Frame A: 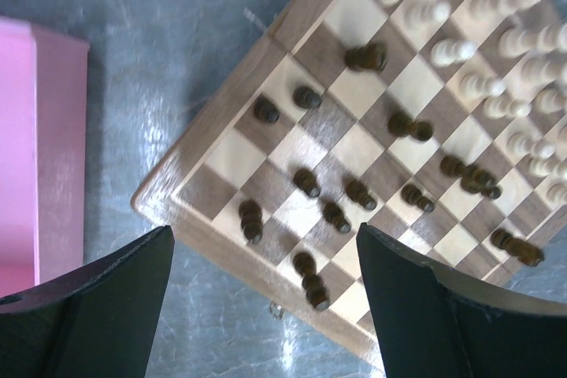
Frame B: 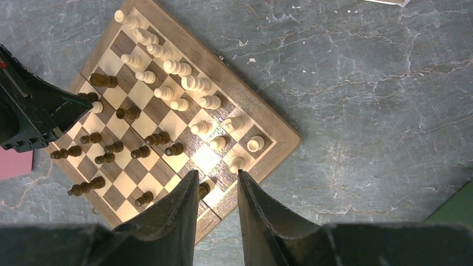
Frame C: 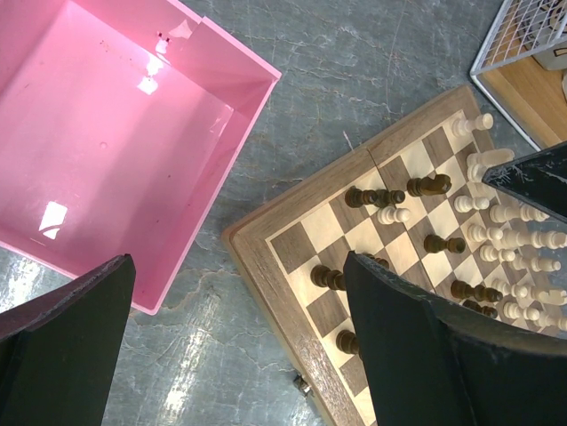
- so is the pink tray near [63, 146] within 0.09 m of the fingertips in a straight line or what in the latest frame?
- no
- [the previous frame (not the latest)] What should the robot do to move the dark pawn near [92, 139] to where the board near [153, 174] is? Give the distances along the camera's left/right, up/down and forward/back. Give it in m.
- 0.087 m to the right; 0.048 m down; 0.007 m back
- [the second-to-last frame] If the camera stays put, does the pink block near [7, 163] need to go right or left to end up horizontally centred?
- right
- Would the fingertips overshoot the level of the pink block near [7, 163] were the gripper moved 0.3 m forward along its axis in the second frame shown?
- yes
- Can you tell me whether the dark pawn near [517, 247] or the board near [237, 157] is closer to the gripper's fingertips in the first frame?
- the board
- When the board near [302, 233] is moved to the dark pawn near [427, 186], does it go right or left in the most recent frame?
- right
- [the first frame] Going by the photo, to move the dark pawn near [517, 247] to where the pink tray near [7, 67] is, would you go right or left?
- left
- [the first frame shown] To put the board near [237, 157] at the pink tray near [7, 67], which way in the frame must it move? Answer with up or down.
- up
